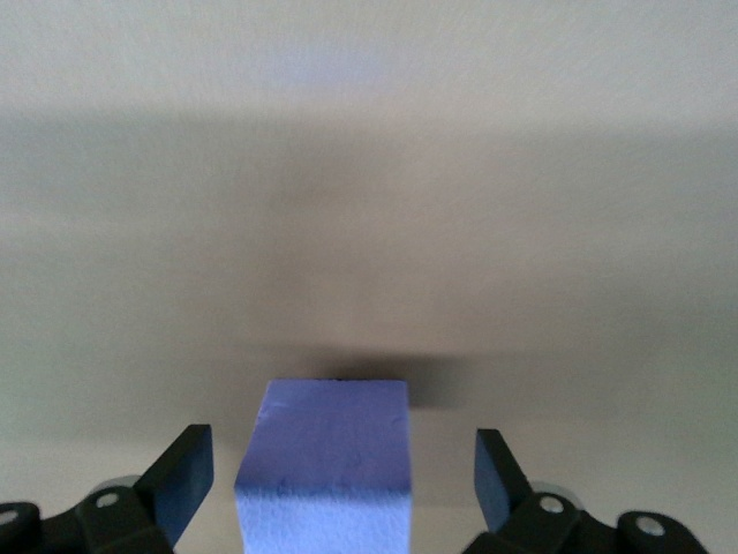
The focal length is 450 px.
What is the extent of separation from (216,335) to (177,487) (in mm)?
69

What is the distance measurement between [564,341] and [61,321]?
0.204 m

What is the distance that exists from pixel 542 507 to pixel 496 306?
0.272 ft

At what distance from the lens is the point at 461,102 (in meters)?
0.141

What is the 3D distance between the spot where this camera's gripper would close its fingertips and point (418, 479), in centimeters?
7.0

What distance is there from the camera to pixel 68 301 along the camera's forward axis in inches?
6.92

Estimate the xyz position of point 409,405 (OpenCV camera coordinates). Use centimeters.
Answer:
(1.6, 5.4, 19.6)

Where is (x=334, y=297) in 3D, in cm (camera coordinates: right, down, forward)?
(-1.5, 0.6, 17.3)

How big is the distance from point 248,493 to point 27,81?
146 mm

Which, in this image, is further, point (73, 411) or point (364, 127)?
point (73, 411)

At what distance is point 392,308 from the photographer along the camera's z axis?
175 mm

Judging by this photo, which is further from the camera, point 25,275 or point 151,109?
point 25,275

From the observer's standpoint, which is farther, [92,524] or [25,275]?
[25,275]

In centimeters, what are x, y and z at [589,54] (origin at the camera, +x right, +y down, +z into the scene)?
(6.6, -6.9, 13.5)

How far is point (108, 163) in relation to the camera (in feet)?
0.496

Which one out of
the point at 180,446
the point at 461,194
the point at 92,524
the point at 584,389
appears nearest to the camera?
the point at 92,524

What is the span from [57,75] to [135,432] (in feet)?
0.494

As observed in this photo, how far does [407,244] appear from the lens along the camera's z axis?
0.534 feet

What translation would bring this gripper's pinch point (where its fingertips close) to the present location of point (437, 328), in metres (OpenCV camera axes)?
(0.036, -0.044, 0.014)

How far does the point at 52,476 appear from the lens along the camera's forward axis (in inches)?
8.68

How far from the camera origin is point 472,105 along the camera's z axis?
141 mm

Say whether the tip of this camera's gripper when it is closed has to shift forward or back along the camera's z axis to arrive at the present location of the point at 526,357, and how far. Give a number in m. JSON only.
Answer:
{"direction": "forward", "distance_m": 0.020}

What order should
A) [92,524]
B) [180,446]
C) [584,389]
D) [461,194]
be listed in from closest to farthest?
[92,524] → [180,446] → [461,194] → [584,389]

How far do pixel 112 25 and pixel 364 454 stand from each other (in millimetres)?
155

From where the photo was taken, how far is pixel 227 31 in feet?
0.437

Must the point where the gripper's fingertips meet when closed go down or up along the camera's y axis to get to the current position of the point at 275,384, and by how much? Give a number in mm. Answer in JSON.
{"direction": "up", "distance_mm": 20}

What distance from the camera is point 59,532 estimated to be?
0.327 ft
